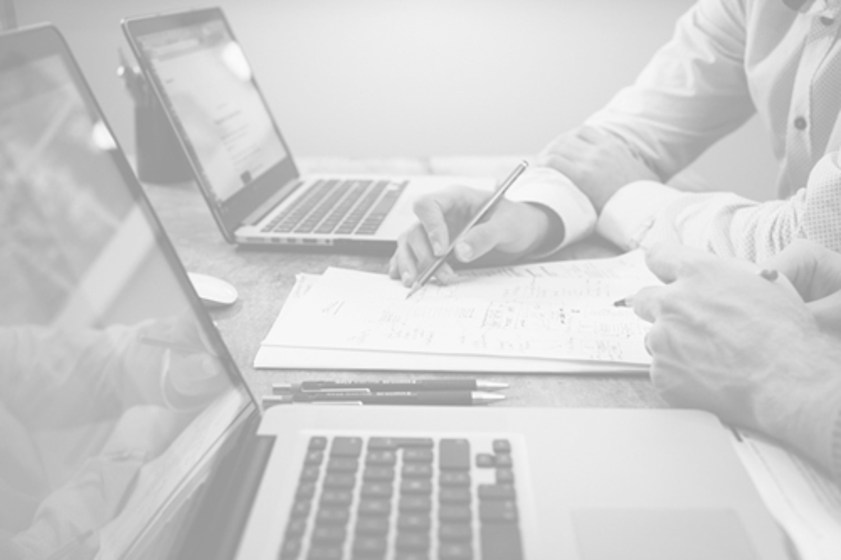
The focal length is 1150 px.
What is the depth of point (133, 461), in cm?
56.6
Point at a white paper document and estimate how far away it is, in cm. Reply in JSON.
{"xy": [468, 322], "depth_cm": 75.5}
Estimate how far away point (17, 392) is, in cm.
52.2
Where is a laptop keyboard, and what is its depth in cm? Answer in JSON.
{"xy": [404, 500], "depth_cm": 56.3}
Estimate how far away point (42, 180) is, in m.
0.564
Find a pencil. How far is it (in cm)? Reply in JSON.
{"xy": [468, 227], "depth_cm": 84.2}
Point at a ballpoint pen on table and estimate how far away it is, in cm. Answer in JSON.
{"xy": [391, 397], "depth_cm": 65.4}
